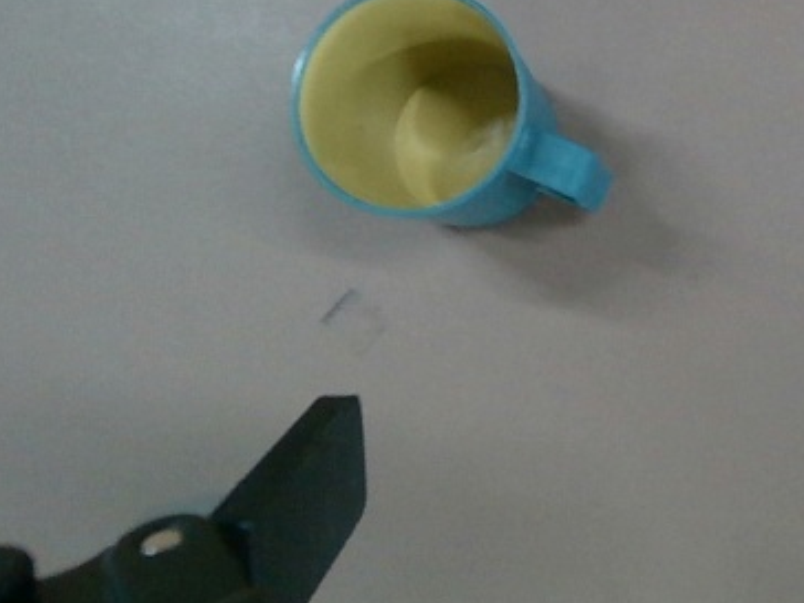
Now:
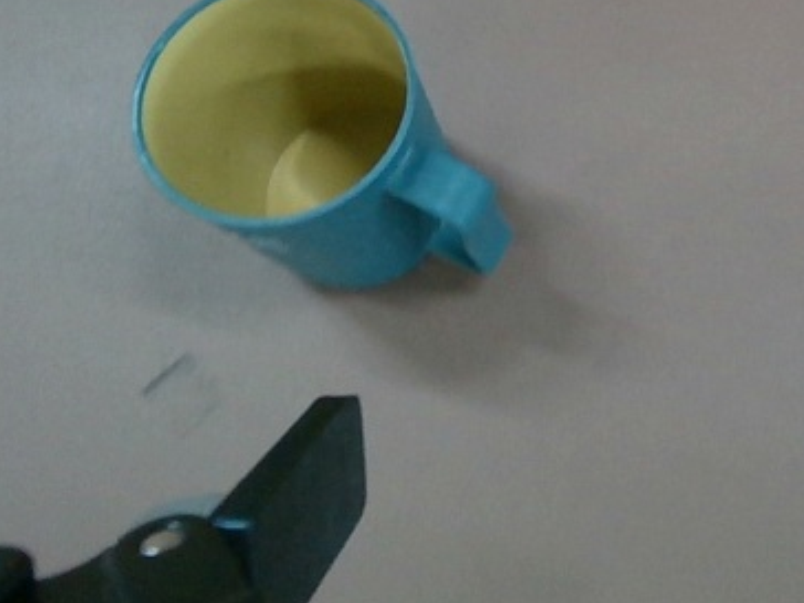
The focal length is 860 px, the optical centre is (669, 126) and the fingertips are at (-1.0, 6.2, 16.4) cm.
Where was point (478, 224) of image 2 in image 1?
[587, 187]
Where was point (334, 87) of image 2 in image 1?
[441, 54]
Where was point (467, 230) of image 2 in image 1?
[579, 195]
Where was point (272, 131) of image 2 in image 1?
[393, 95]
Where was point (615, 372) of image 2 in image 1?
[706, 286]
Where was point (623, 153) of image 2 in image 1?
[702, 86]
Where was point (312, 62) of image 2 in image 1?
[421, 40]
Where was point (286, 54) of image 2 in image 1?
[399, 39]
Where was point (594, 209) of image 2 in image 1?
[679, 140]
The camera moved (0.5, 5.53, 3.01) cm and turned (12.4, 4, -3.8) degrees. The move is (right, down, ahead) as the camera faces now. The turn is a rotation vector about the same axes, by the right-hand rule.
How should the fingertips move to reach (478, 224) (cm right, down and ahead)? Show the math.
Match in image 1: (587, 187)
Lens distortion: small
Corrected for the turn = (587, 187) rotated by (-12.4, -4, 3.8) degrees = (511, 373)
Shift in y = 373 − 224 = 149 px
Pixels from centre = 373 − 126 = 247 px
Depth = (focal length × move down − pixels from centre × move ahead) / shift = (860 × 5.53 − 247 × 3.01) / 149 = (4755.8 − 743.47) / 149 = 4012.33 / 149 = 26.9 cm
Right of the camera = (x − centre x) × depth / focal length = (478 − 669) × 26.9 / 860 = -6.0 cm
Down from the camera = (y − centre y) × depth / focal length = (224 − 126) × 26.9 / 860 = 3.1 cm
Offset = (right, down, depth) − fingertips = (-6.0, 3.1, 26.9) − (-1.0, 6.2, 16.4) = (-5.0, -3.1, 10.5) cm
Would closing now pinch that exact spot? no
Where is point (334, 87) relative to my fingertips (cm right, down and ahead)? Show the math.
Match in image 1: (441, 54)
Lens distortion: small
Corrected for the turn = (441, 54) rotated by (-12.4, -4, 3.8) degrees = (374, 224)
Shift in y = 224 − 87 = 137 px
Pixels from centre = 224 − 126 = 98 px
Depth = (focal length × move down − pixels from centre × move ahead) / shift = (860 × 5.53 − 98 × 3.01) / 137 = (4755.8 − 294.98) / 137 = 4460.82 / 137 = 32.6 cm
Right of the camera = (x − centre x) × depth / focal length = (334 − 669) × 32.6 / 860 = -12.7 cm
Down from the camera = (y − centre y) × depth / focal length = (87 − 126) × 32.6 / 860 = -1.5 cm
Offset = (right, down, depth) − fingertips = (-12.7, -1.5, 32.6) − (-1.0, 6.2, 16.4) = (-11.7, -7.7, 16.2) cm
Would closing now pinch that exact spot? no
